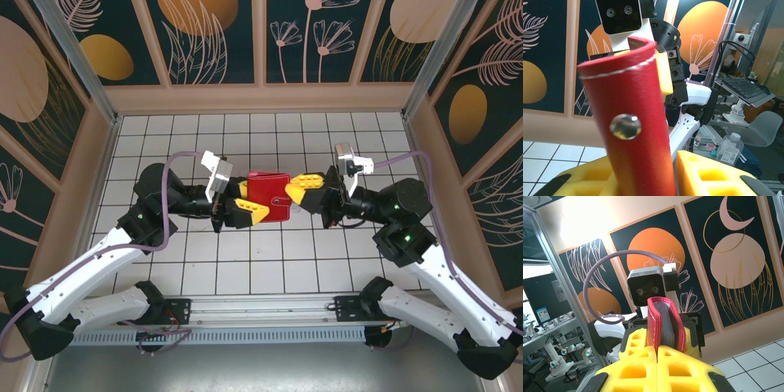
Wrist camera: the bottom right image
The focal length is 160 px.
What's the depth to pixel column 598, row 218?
0.693 m
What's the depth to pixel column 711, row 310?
0.780 m
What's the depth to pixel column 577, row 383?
1.186 m
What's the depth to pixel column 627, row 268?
0.731 m
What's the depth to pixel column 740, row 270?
0.752 m
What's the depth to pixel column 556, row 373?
1.185 m
